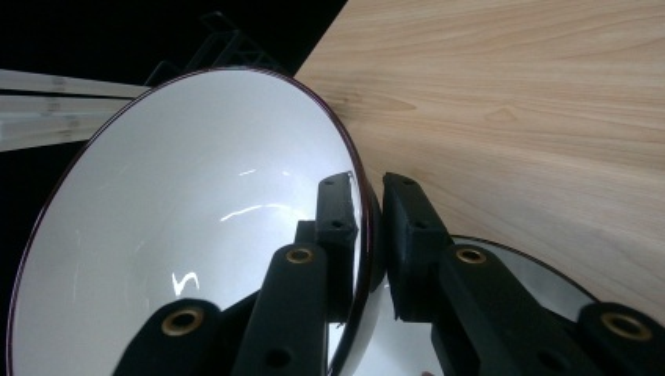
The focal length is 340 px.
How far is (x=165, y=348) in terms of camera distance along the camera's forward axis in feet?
0.168

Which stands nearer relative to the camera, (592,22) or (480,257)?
(480,257)

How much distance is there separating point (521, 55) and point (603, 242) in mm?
146

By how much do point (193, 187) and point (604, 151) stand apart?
22.1 cm

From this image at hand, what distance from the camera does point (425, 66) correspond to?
0.994 ft

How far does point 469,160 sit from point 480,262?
0.568 ft

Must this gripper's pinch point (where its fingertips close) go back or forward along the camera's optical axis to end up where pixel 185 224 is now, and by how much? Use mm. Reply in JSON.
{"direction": "forward", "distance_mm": 77}

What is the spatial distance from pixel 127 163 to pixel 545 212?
22.6 cm

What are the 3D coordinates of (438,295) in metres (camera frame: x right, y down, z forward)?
(0.023, 0.024, 0.074)

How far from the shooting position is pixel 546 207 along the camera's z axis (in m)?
0.181

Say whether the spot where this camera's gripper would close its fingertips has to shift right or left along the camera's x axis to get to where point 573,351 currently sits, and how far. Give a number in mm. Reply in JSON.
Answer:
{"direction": "right", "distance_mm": 25}

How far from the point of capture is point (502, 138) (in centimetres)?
21.9

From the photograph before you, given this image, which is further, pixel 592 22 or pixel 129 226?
pixel 592 22

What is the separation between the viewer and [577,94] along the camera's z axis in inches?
7.92

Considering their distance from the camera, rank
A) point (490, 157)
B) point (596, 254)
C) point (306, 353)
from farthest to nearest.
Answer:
point (490, 157)
point (596, 254)
point (306, 353)

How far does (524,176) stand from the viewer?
198 mm

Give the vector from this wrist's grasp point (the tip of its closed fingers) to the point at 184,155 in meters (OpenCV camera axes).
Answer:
(-0.090, -0.024, 0.074)

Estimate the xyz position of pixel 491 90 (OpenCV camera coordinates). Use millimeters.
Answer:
(115, -70, 243)

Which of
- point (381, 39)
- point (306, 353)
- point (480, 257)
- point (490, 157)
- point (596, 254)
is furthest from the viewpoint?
point (381, 39)

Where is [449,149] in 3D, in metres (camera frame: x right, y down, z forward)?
(0.083, -0.027, 0.241)

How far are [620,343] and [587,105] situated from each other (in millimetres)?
190

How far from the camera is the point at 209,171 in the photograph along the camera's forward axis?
18.9 centimetres

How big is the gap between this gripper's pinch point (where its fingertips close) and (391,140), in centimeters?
18.3

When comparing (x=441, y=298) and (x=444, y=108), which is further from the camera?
(x=444, y=108)

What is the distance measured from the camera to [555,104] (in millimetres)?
207

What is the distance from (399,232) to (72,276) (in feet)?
0.548

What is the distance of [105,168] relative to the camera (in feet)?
0.597
